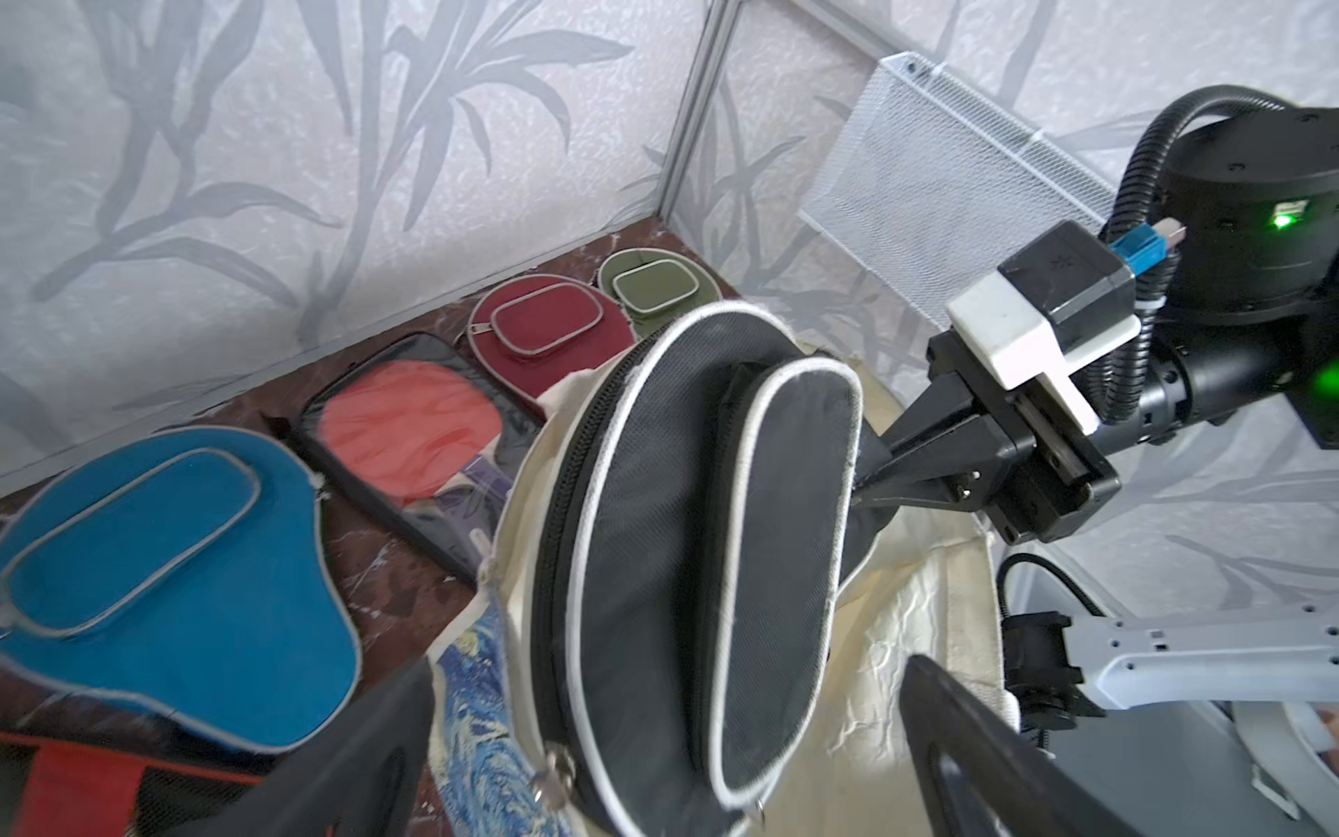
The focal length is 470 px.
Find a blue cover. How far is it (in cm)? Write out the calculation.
Position in the image: (167, 579)
Edge pixels: (180, 428), (180, 725)
Size in the image = 725 − 428 = 297 px
Physical size ≈ 22.6 cm
Distance = focal length × physical size / size in the image = 470 × 22.6 / 297 = 35.8 cm
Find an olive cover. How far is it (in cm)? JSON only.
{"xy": [651, 278], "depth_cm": 72.4}
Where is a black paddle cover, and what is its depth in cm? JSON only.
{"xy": [689, 507], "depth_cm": 14.2}
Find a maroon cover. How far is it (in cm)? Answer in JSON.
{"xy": [545, 334], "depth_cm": 57.2}
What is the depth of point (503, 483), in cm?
47.9
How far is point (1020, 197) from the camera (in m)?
0.544
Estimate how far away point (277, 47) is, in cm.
35.3
